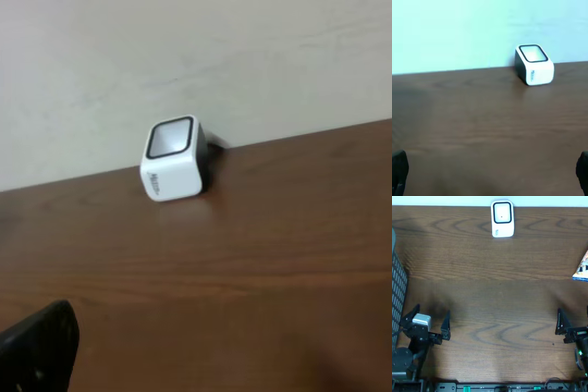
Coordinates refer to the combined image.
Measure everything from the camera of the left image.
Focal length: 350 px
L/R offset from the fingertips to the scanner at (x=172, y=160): left: 102 mm
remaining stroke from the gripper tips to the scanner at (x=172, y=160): 393 mm
